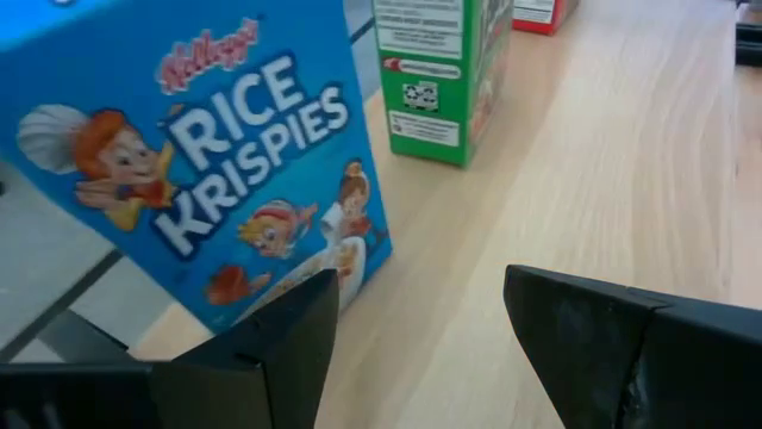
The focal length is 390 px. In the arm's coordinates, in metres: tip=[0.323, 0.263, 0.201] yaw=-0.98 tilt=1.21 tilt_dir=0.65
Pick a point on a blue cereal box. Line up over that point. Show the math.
Blue cereal box: pixel (183, 131)
Where the gripper would land: (430, 358)
Gap right in the image ≈ -0.042 m
Gap up in the image ≈ -0.002 m
Image right, in the arm's axes = (cos(yaw), sin(yaw)) = (cos(-0.98), sin(-0.98)) = (0.557, -0.830)
Image up, in the arm's axes = (-sin(yaw), cos(yaw)) = (0.830, 0.557)
Move = gap right * image right + gap up * image up = -0.042 * (0.557, -0.830) + (-0.002) * (0.830, 0.557) = (-0.025, 0.034) m
New position = tip + move = (0.323, 0.263) + (-0.025, 0.034) = (0.298, 0.297) m
Distance to move = sqrt((-0.025)^2 + 0.034^2) = 0.042 m
Already lined up (within 0.02 m)? 0.042 >= 0.02, so no
